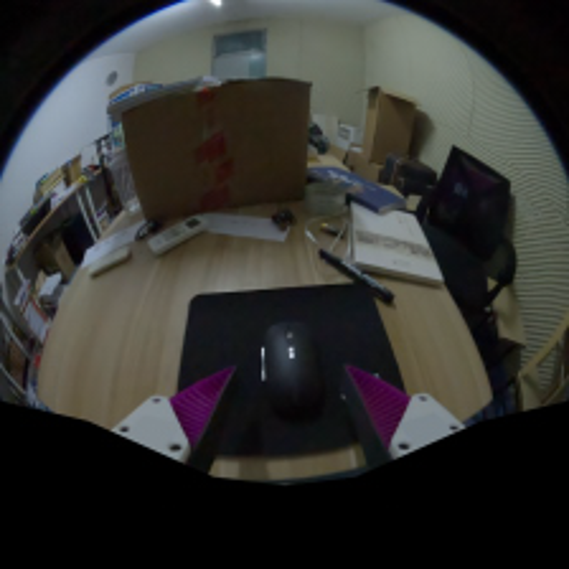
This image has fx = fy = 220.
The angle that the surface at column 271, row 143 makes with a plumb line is 1°.
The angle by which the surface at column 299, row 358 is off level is 9°.
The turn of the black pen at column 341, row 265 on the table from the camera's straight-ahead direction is 43°.
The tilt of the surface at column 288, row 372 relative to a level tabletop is 13°.
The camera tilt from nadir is 44°.
